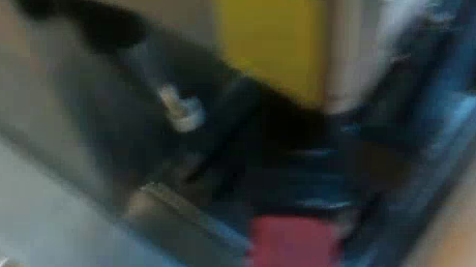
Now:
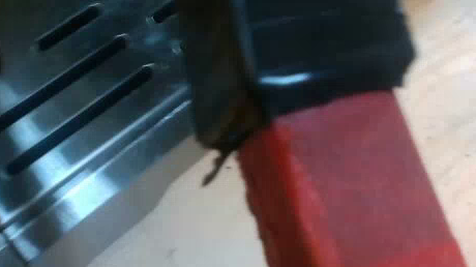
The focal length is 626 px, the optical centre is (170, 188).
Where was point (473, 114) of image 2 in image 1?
out of view
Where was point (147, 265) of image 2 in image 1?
out of view
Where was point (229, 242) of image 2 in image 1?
out of view
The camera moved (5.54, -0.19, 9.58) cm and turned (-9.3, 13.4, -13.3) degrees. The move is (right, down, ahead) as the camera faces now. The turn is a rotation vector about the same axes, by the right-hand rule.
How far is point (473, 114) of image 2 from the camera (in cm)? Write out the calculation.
Match in image 1: out of view, so can't triangulate
Depth: about 32.7 cm
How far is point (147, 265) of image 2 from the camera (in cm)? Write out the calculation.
Match in image 1: out of view, so can't triangulate
Depth: about 26.9 cm
